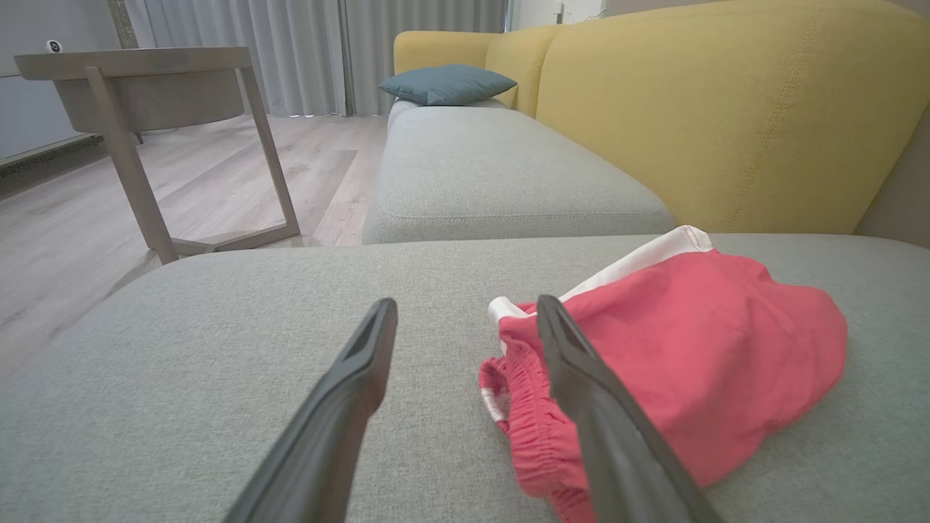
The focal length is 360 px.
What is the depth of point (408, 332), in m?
0.267
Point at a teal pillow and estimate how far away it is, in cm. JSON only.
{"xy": [456, 84], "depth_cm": 151.9}
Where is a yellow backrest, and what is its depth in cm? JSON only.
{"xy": [747, 100], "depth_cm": 53.0}
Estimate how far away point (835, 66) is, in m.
0.457
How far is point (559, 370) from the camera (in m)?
0.083
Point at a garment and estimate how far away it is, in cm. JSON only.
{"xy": [718, 340], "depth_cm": 19.2}
